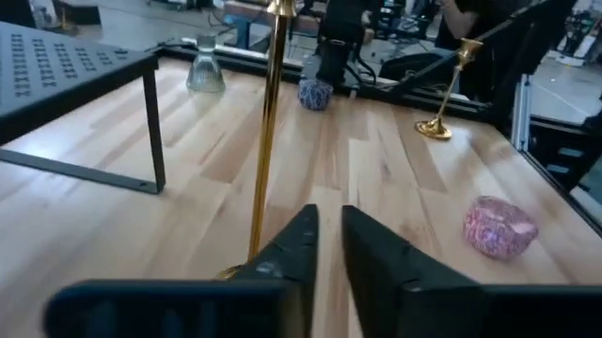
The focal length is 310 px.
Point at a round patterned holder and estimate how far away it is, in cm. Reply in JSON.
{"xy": [500, 229], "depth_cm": 29.1}
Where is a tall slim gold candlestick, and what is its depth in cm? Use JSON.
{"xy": [285, 14], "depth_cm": 11.3}
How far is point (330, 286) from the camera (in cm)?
25.0
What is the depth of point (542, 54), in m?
0.57
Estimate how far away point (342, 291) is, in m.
0.25
